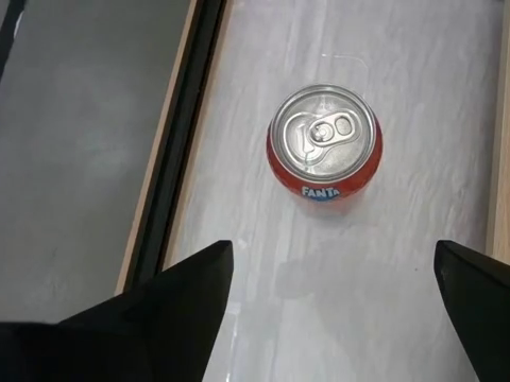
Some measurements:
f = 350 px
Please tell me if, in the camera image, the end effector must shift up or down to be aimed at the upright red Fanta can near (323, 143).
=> Up
